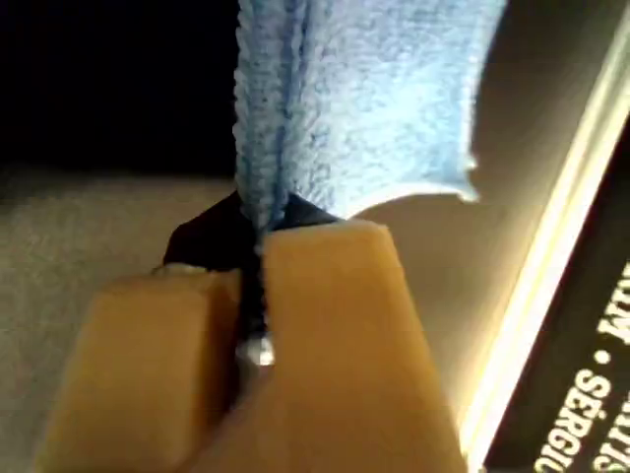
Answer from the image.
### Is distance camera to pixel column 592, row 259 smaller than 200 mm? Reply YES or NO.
NO

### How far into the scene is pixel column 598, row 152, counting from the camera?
~400 mm

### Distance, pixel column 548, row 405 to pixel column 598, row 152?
~248 mm

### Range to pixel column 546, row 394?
~499 mm

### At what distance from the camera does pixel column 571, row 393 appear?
~484 mm

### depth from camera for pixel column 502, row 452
~543 mm

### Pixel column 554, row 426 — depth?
~500 mm

